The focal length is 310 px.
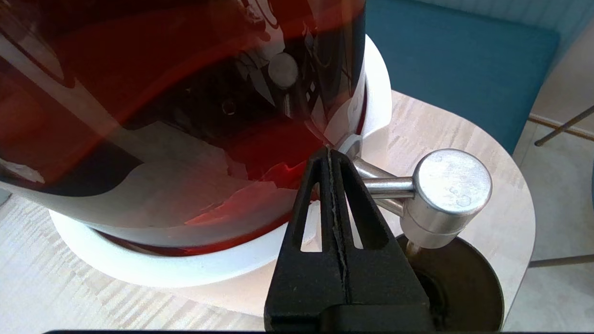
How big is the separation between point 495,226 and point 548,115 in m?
1.100

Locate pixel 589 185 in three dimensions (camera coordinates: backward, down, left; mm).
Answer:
(-1065, 64, -1015)

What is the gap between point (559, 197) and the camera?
3.490ft

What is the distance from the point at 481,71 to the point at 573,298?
0.730 meters

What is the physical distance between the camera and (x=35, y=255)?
0.436 m

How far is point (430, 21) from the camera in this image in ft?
3.131

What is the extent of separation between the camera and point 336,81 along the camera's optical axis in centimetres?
11.9

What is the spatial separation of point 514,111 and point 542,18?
0.337 m

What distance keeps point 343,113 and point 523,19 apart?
1.072 metres

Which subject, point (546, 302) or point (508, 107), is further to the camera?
point (546, 302)

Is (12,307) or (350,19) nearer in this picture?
(350,19)

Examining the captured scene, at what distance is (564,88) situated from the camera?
1027mm

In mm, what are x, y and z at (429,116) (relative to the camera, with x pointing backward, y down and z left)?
(-421, -69, -180)

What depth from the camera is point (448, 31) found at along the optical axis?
923 millimetres

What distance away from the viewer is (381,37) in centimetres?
95.2

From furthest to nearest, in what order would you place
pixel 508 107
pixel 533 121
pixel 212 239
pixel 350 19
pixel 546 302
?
pixel 533 121 > pixel 546 302 > pixel 508 107 > pixel 212 239 > pixel 350 19

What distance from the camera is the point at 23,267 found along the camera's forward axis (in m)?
0.430

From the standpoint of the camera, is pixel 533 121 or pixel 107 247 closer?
pixel 107 247

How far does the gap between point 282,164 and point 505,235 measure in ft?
1.092

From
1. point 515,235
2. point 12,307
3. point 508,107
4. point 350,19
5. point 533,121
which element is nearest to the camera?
point 350,19

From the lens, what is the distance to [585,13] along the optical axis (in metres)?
0.804

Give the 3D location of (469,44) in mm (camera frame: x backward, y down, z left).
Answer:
(-884, -351, -491)

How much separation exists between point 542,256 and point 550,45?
25.29 inches
